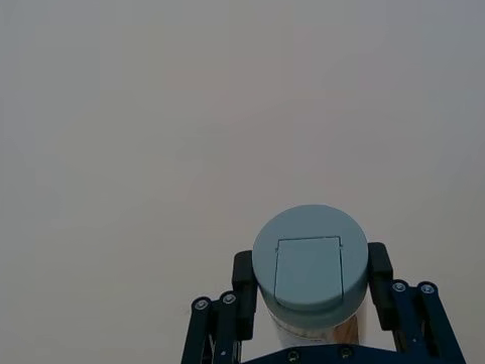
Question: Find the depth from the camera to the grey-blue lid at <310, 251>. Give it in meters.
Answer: ~0.178 m.

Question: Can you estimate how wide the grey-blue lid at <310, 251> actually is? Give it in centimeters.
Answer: ~4.9 cm.

